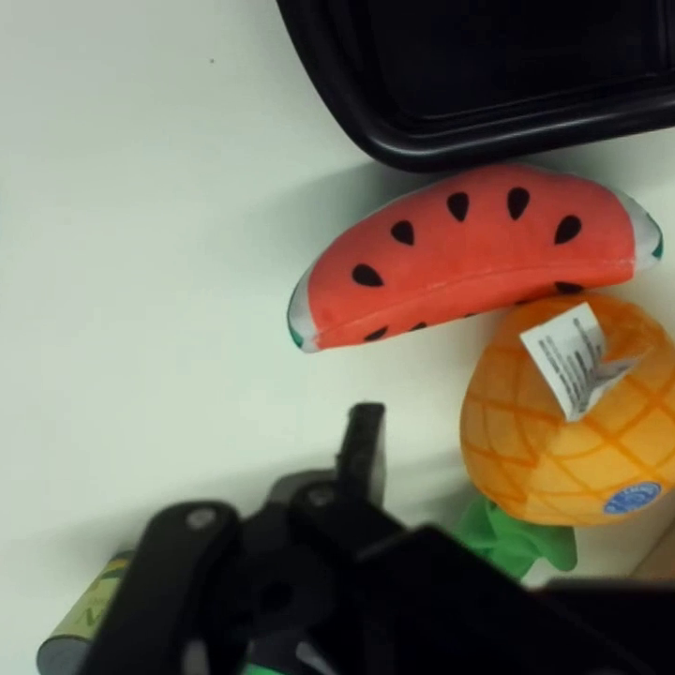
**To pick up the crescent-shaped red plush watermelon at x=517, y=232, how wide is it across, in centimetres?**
Width-wise, the crescent-shaped red plush watermelon at x=517, y=232 comes in at 5.0 centimetres.

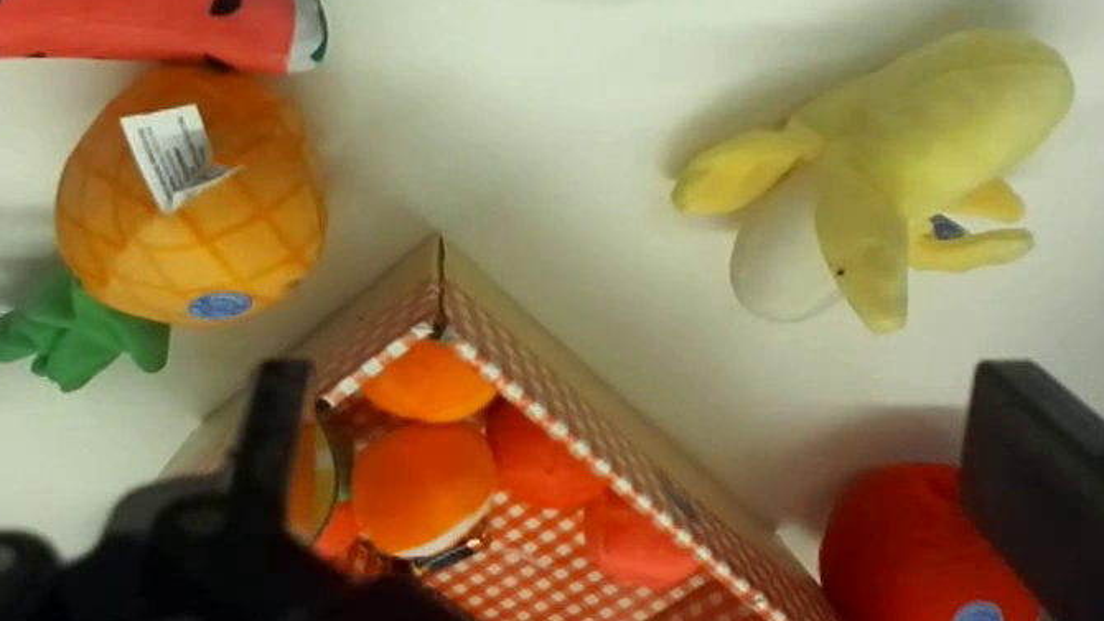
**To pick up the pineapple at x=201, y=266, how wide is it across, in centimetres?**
Width-wise, the pineapple at x=201, y=266 comes in at 7.8 centimetres.

